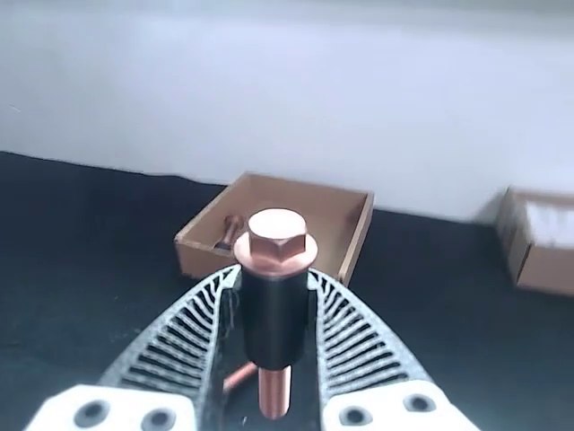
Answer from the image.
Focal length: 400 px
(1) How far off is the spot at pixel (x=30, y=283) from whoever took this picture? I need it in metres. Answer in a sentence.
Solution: It's about 0.379 m away.
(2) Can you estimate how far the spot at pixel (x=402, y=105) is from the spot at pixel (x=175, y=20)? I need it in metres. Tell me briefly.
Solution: Roughly 0.268 m.
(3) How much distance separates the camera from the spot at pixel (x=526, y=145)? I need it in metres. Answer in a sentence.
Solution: I'd estimate 0.416 m.
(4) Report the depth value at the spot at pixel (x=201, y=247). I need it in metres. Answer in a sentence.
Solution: The camera is 0.357 m from the spot at pixel (x=201, y=247).
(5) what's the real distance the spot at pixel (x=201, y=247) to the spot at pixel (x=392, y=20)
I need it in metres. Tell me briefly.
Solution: About 0.282 m apart.
